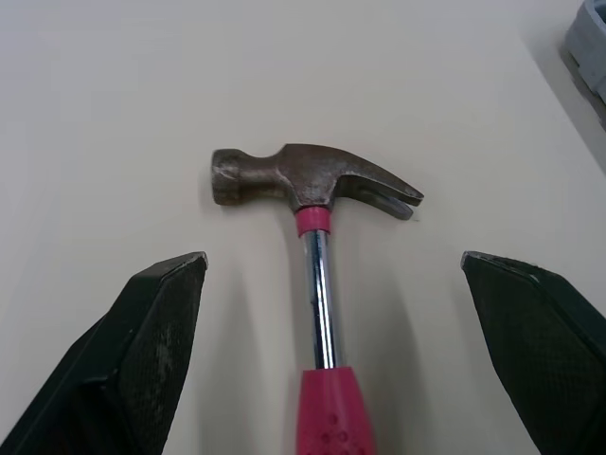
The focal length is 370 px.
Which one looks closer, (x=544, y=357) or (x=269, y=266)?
(x=544, y=357)

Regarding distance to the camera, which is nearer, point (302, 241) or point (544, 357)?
point (544, 357)

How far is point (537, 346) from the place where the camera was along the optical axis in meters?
0.071

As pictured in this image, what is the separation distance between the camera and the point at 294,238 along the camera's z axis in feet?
0.455

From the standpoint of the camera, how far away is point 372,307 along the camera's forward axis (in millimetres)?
127

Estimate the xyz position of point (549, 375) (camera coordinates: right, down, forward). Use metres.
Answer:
(0.045, 0.027, 0.068)

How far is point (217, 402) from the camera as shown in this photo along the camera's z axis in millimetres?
115

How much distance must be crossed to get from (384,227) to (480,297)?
0.052 m

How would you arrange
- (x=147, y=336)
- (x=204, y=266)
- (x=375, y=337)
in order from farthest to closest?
1. (x=375, y=337)
2. (x=204, y=266)
3. (x=147, y=336)

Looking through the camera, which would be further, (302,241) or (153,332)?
(302,241)

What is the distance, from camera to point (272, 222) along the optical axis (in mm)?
141

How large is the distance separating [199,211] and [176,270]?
65mm

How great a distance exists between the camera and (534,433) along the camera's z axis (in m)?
0.073

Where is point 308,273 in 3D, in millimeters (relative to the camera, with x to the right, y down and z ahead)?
(1, 15, 124)

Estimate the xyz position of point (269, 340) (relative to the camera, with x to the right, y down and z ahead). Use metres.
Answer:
(-0.012, 0.037, 0.123)

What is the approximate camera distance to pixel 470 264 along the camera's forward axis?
0.099 meters

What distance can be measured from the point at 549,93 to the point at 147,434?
195 millimetres

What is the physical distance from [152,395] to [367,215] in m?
0.098

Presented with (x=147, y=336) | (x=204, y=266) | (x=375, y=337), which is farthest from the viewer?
(x=375, y=337)

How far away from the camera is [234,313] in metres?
0.127

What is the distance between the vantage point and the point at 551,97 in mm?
165

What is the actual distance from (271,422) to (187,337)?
4.8 centimetres
